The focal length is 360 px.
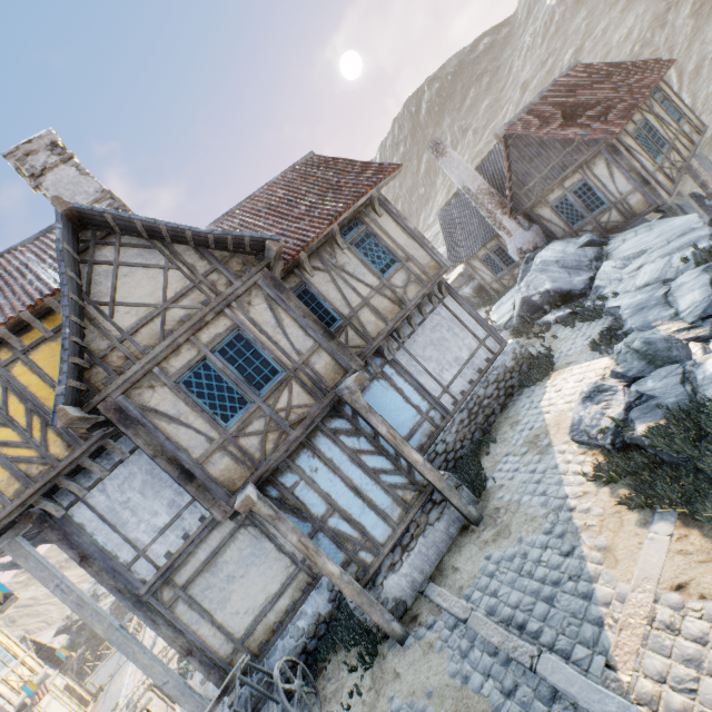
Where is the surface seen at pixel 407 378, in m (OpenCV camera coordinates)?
(1.44, 0.63, 9.90)

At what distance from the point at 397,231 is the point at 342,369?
4.81m

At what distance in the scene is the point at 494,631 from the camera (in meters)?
5.30

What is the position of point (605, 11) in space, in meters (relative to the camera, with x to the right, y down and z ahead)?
(36.68, -50.57, 52.28)

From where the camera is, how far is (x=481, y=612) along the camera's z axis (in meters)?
5.80

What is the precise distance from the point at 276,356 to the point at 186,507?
4337 millimetres

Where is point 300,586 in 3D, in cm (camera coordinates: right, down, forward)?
(-134, 561, 866)

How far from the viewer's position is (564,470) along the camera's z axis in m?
6.73

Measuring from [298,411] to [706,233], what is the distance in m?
10.6

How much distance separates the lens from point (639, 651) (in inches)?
153

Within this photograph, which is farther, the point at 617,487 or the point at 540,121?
the point at 540,121

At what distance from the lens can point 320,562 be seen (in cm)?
646

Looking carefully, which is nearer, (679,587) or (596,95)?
(679,587)

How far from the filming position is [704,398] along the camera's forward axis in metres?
5.32

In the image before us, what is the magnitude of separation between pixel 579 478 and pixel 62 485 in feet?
33.1

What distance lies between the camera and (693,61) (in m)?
32.2

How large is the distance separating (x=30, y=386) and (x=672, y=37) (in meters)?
58.8

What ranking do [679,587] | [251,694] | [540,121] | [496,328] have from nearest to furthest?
1. [679,587]
2. [251,694]
3. [540,121]
4. [496,328]

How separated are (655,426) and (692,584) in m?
2.08

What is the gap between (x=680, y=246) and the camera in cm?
905

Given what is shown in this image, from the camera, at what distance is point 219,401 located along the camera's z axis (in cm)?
688

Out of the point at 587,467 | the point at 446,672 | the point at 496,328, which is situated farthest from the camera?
the point at 496,328

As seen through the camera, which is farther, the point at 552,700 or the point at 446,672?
the point at 446,672
